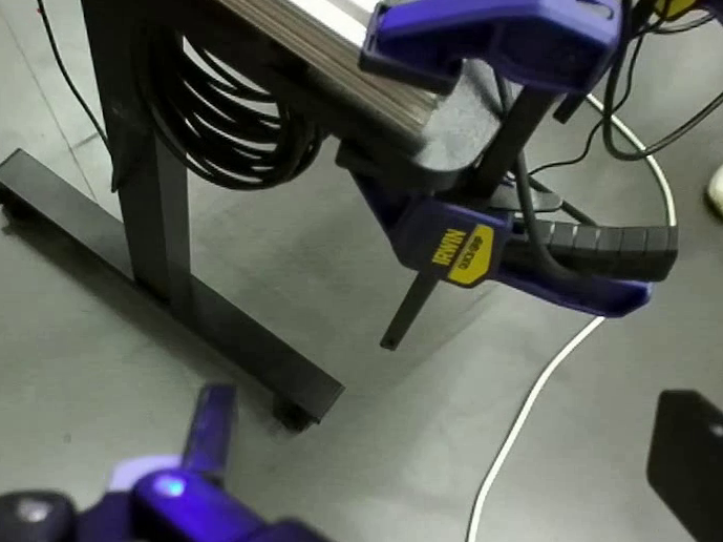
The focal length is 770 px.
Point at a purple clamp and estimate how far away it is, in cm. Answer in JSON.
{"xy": [537, 22], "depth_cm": 24.0}
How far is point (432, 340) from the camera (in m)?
1.17
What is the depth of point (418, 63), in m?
0.27
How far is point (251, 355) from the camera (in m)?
1.05
